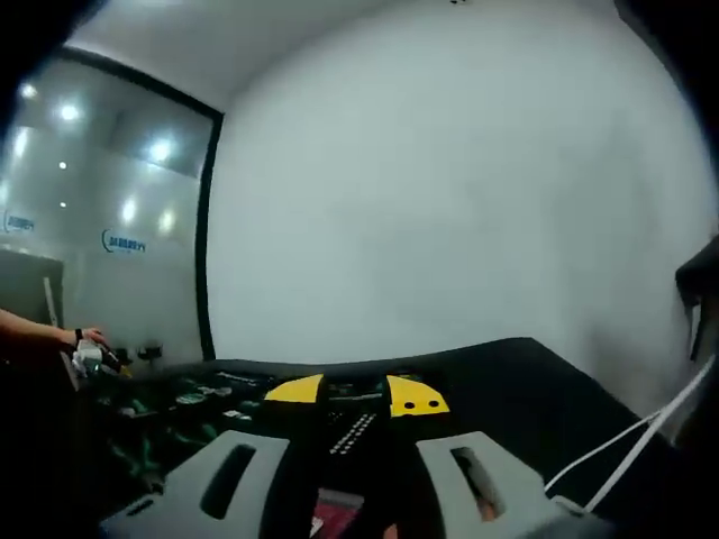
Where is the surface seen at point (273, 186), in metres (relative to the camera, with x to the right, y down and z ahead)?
(-0.332, -0.322, 0.858)

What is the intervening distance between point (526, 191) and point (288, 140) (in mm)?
885

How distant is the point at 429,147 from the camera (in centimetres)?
60.5

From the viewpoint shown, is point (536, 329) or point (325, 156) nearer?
point (536, 329)

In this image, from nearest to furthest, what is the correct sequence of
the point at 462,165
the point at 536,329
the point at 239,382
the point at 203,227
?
the point at 239,382
the point at 536,329
the point at 462,165
the point at 203,227

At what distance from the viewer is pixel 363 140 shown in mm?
702

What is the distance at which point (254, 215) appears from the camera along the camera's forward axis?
893mm

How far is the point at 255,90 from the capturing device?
1077 millimetres

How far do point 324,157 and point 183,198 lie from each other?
0.84 m

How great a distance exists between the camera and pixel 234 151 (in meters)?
1.05

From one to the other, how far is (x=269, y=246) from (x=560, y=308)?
0.94 meters

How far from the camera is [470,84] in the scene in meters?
0.55

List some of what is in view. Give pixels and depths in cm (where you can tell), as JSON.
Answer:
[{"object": "white wall", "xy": [449, 192], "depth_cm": 57.5}, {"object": "black table", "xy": [528, 381]}, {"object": "white cable", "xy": [652, 431]}]

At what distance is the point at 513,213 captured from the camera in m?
0.49

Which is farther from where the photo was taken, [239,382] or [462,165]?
[462,165]

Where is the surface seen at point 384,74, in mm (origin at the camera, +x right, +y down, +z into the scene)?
(105, -753, 692)

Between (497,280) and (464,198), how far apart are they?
0.23 meters

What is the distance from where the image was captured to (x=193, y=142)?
104.5 cm
